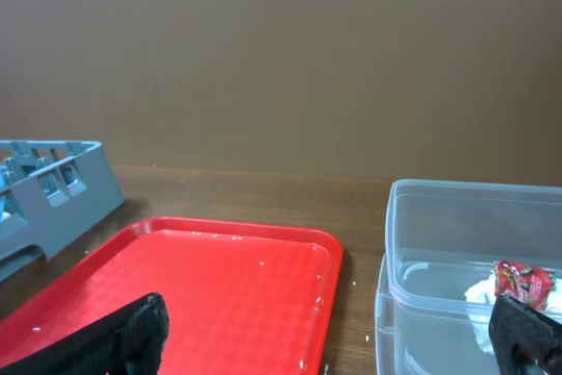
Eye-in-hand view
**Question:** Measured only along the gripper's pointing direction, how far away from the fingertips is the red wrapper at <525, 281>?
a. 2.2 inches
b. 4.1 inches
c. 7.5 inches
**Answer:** c

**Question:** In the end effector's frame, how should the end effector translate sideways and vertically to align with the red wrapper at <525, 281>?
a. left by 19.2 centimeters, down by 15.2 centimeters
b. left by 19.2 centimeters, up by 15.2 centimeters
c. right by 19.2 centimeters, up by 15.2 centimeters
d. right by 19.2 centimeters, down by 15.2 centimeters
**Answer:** d

